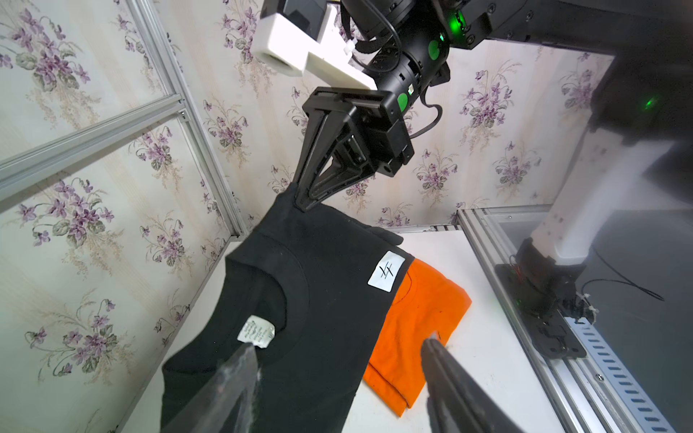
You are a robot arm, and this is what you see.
measured depth of point (457, 220)	0.780m
larger camera distance point (526, 321) or point (389, 114)	point (526, 321)
point (508, 399) distance from point (106, 348)	0.682m
point (508, 399) z distance from camera	0.389m
sensor-to-point (106, 348) distance	0.423m
point (60, 386) / point (389, 114) distance	0.577m
